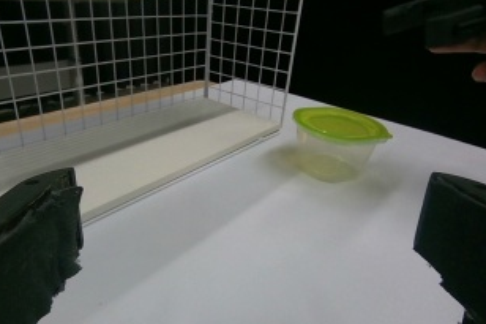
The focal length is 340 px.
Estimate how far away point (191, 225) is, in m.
0.31
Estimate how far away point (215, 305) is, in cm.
23.1
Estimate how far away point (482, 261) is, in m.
0.07
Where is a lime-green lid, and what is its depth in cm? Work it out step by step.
Pixel: (335, 124)
Opposite edges: (293, 116), (387, 132)
Size in pixels = √((387 − 293)² + (132 − 116)²) = 95 px
Real size ≈ 10.2 cm
Depth = focal length × real size ÷ size in pixels = 340 × 10.2 ÷ 95 = 36.5 cm
